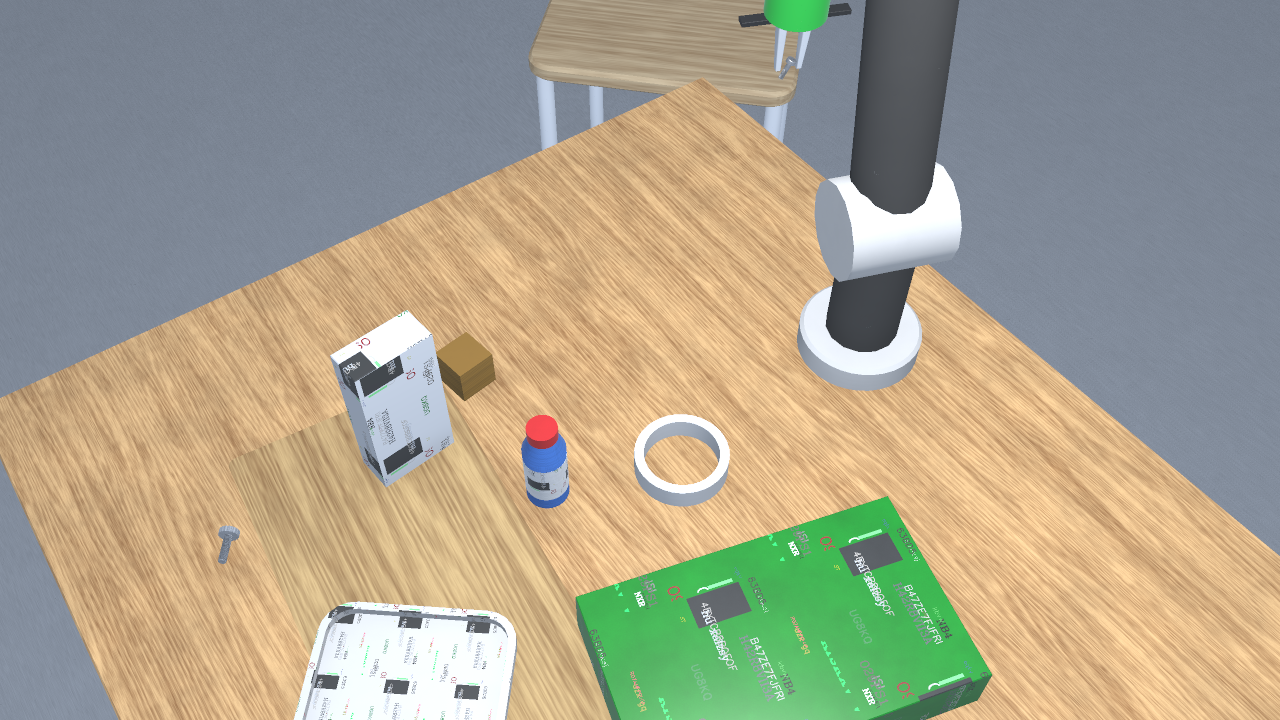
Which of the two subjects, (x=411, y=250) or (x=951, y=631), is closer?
(x=951, y=631)

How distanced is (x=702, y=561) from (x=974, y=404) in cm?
37.4

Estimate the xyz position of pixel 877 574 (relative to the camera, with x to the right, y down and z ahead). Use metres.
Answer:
(0.211, 0.191, 1.034)

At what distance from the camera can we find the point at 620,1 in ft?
6.525

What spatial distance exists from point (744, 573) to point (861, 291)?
1.028 ft

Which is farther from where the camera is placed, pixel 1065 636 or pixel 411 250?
pixel 411 250

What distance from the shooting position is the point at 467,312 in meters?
1.302

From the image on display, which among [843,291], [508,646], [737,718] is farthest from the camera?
[843,291]

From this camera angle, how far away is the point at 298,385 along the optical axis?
4.052ft

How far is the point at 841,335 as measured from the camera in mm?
1219

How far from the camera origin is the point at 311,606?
42.16 inches

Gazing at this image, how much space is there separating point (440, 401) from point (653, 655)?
32.6 cm

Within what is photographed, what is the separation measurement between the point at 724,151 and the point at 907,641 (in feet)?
2.325

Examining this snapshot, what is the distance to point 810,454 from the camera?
118.4 centimetres

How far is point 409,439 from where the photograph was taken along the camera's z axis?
1.129m

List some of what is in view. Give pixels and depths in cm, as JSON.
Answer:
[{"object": "box", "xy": [787, 630], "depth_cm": 99.9}]

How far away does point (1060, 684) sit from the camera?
1030mm

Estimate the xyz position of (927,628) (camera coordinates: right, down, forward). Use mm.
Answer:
(248, 231, 1001)
